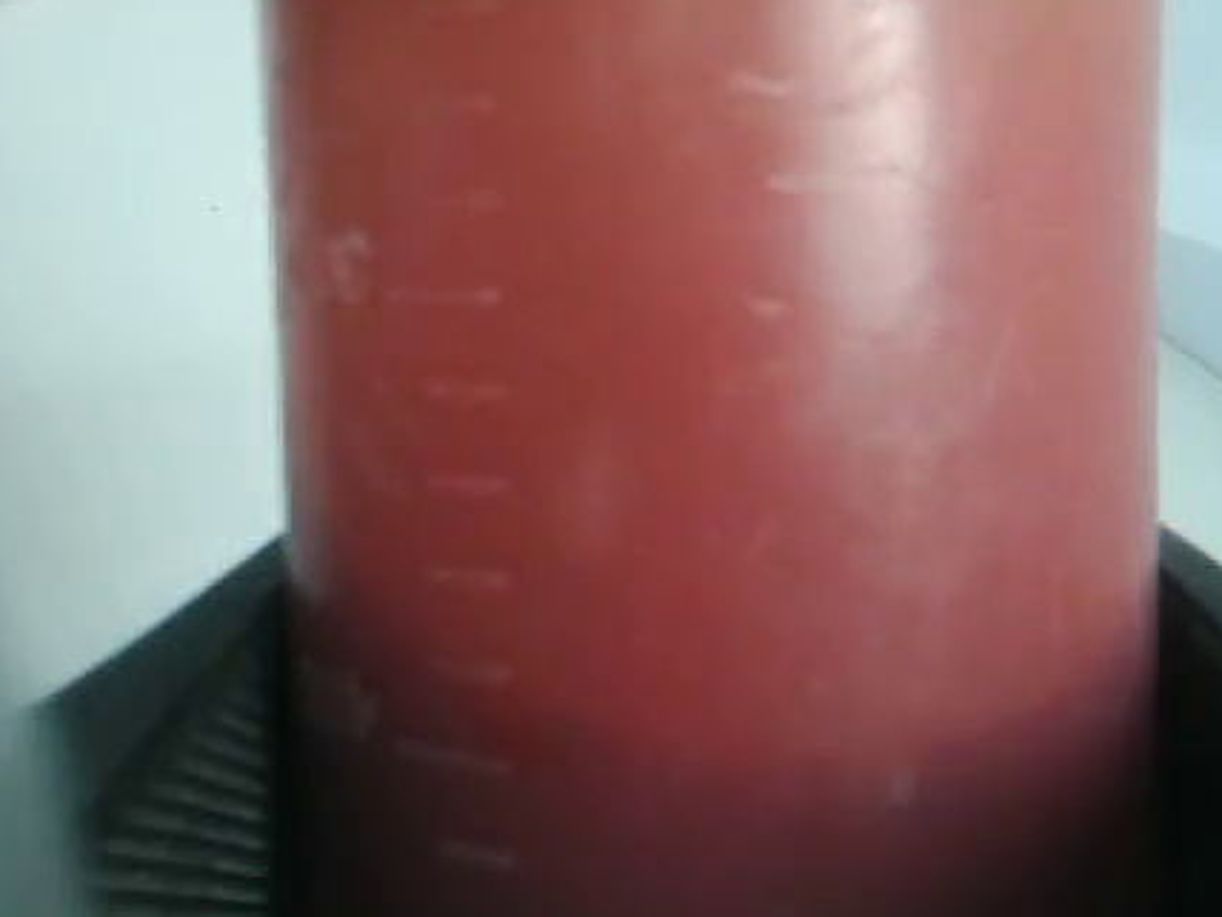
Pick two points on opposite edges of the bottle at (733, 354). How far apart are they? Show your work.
Real size ≈ 5.8 cm
Edges: (286, 354), (1152, 354)
Apparent size = 1152 − 286 = 866 px
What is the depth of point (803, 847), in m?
0.079
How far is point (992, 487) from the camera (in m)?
0.083
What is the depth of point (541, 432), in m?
0.080
